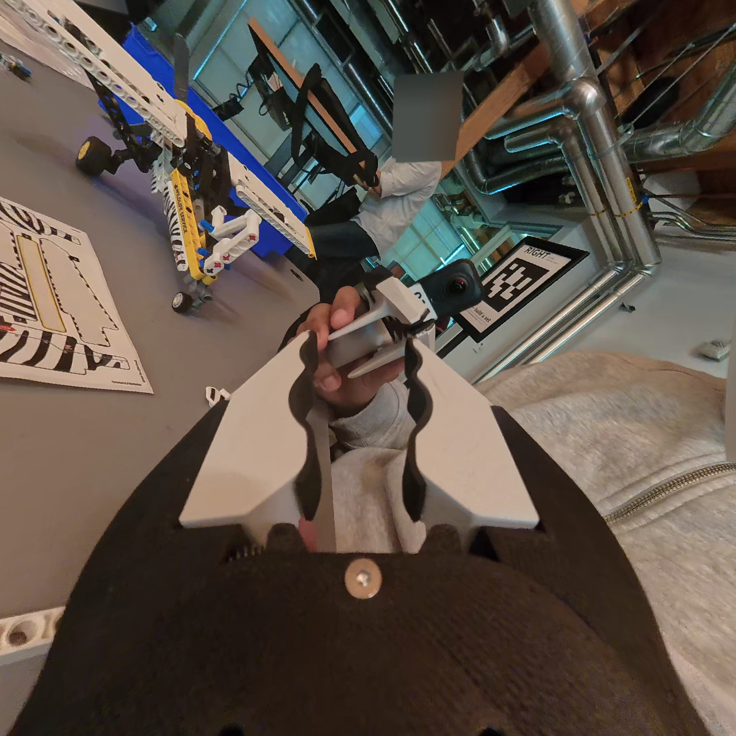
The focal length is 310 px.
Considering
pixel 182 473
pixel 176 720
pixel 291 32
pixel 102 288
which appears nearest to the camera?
pixel 176 720

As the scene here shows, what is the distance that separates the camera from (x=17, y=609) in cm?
8.0

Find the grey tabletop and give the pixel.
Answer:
[79, 438]

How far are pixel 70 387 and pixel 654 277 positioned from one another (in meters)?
3.665

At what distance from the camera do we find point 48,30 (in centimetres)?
17.7

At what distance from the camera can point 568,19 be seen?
1941 millimetres

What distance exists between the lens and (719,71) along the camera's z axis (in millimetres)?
2082

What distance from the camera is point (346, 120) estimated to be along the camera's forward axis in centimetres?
147.2

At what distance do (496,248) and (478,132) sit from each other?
60.75 inches

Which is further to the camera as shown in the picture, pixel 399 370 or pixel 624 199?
pixel 624 199

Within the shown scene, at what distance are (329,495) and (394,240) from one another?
213.6cm

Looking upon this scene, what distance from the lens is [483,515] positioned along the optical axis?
0.063 meters

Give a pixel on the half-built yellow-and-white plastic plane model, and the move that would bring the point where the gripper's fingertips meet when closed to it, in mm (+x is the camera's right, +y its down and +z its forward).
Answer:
[191, 199], offset (-140, -119, 92)

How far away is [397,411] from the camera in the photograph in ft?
1.051

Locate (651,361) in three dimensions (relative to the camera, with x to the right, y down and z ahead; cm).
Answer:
(28.1, -0.6, 30.6)

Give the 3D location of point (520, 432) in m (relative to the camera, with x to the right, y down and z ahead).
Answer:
(0.041, 0.017, 0.083)

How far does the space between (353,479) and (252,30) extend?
1.875m

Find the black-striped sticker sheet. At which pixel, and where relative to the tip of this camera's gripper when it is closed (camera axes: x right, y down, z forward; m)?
(59, 303), offset (-0.153, -0.018, 0.001)

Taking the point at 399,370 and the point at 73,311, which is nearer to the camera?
the point at 73,311

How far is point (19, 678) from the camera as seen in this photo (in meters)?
0.073
